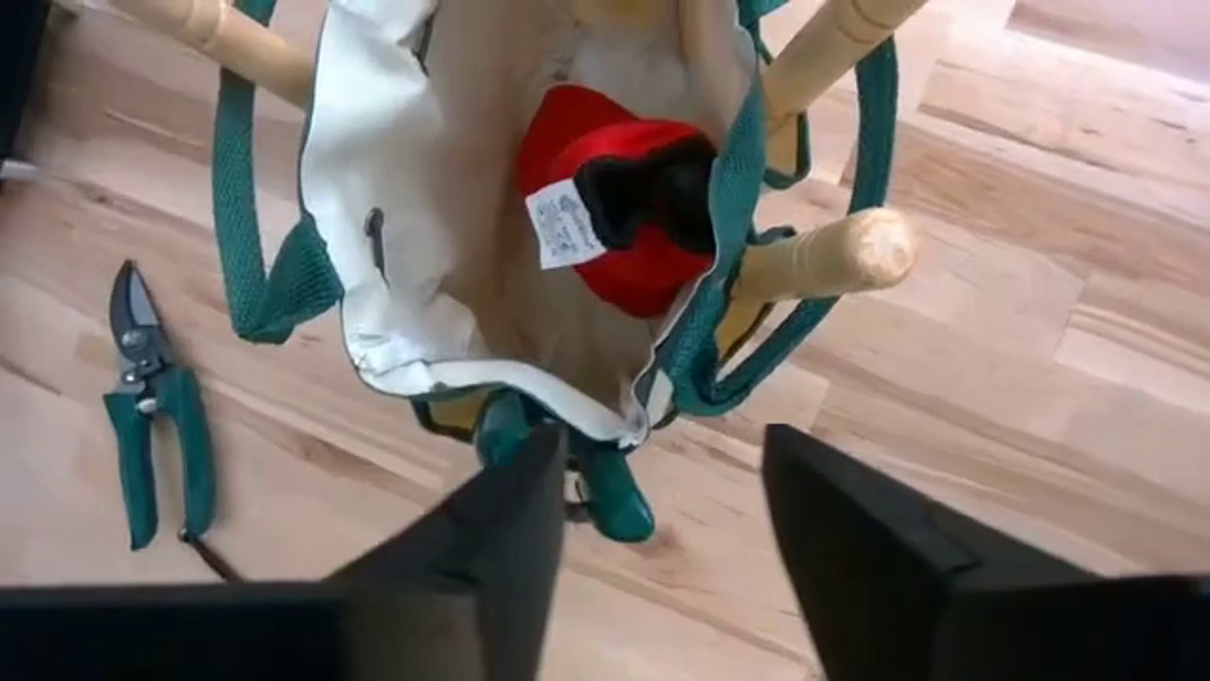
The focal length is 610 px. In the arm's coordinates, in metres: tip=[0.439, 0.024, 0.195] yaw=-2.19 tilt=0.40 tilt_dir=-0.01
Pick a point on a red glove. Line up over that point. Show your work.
Red glove: pixel (624, 199)
Spot straight below the gripper: (704, 404)
Gap right in the image ~ -0.024 m
Gap up in the image ~ 0.056 m
Image right, in the arm's axes = (cos(yaw), sin(yaw)) = (cos(-2.19), sin(-2.19)) = (-0.580, -0.814)
Image up, in the arm's axes = (-sin(yaw), cos(yaw)) = (0.814, -0.580)
Move = gap right * image right + gap up * image up = -0.024 * (-0.580, -0.814) + 0.056 * (0.814, -0.580) = (0.060, -0.013) m
New position = tip + move = (0.439, 0.024) + (0.060, -0.013) = (0.499, 0.011) m
Length of the move = sqrt(0.060**2 + (-0.013)**2) = 0.061 m
Lined up already (within 0.02 m)? 0.061 >= 0.02, so no
